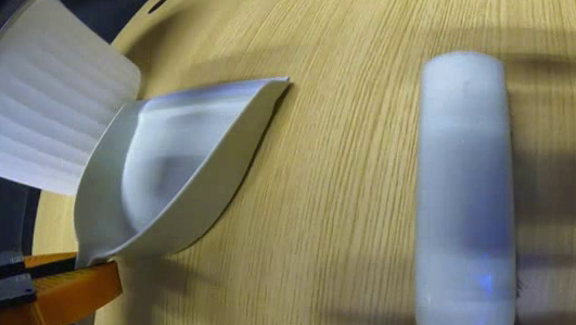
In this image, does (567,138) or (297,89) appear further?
(297,89)

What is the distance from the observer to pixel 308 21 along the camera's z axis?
265 millimetres

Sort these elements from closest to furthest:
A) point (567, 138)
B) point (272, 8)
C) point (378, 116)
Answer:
point (567, 138)
point (378, 116)
point (272, 8)

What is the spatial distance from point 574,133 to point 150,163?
1.068ft

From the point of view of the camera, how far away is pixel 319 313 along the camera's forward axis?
16.4 centimetres

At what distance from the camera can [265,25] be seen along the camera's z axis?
11.62 inches

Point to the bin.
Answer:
(39, 101)

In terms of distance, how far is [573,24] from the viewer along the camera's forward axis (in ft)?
0.483

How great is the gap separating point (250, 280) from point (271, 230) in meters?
0.036

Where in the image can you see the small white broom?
[461,188]

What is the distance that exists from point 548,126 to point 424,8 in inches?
5.15

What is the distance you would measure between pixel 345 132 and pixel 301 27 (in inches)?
4.99

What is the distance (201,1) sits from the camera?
0.427m

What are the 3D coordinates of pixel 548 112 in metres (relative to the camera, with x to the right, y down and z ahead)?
(0.125, -0.034, 0.137)

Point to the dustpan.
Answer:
[173,167]

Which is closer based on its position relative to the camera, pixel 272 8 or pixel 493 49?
pixel 493 49

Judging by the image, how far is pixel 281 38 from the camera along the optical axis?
272 millimetres

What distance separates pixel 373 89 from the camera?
0.200 meters

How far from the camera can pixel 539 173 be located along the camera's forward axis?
13.0 centimetres

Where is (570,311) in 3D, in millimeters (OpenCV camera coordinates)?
(115, 72, 98)
